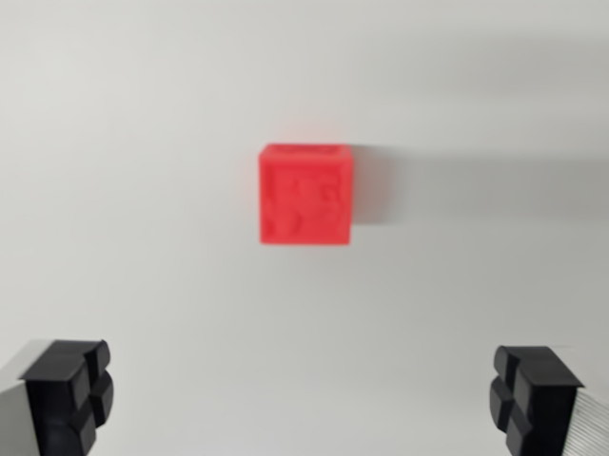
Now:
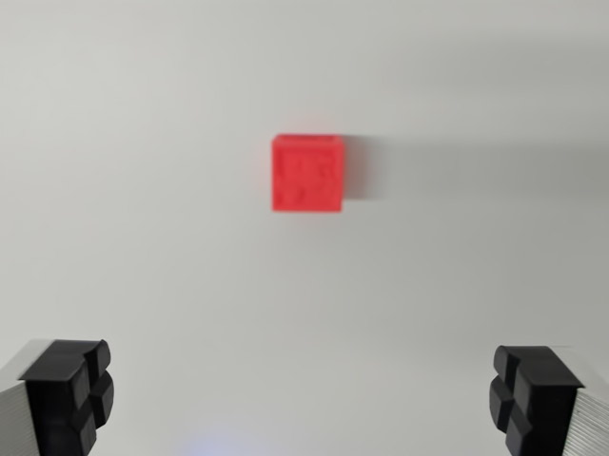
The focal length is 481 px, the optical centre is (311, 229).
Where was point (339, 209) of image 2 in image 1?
[346, 241]
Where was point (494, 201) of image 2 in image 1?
[537, 226]
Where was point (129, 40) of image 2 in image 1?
[79, 28]
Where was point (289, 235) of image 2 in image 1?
[284, 268]
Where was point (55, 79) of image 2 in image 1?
out of view
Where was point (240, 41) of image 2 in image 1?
[219, 28]
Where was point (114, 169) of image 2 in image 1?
[64, 189]
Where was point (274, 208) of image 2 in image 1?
[263, 240]
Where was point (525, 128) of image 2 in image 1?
[578, 136]
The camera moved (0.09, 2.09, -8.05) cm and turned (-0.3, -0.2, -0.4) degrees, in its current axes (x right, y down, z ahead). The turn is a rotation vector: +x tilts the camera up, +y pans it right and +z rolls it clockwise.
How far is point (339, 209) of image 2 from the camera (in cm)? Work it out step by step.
Same point in image 1: (346, 241)
Lens distortion: small
Corrected for the turn = (346, 241) rotated by (0.3, 0.2, 0.4) degrees = (348, 239)
Shift in y = 239 - 209 = 30 px
Pixels from centre = 239 - 229 = 10 px
Depth = (focal length · move down - pixels from centre · move ahead) / shift = (481 · 2.09 - 10 · (-8.05)) / 30 = (1005.29 - (-80.5)) / 30 = 1085.79 / 30 = 36.2 cm
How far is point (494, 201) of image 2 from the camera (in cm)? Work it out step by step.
Same point in image 1: (537, 226)
Lens distortion: small
Corrected for the turn = (537, 226) rotated by (0.3, 0.2, 0.4) degrees = (539, 225)
Shift in x = 539 - 494 = 45 px
Pixels from centre = 539 - 311 = 228 px
Depth = (focal length · move right - pixels from centre · move ahead) / shift = (481 · 0.09 - 228 · (-8.05)) / 45 = (43.29 - (-1835.4)) / 45 = 1878.69 / 45 = 41.7 cm
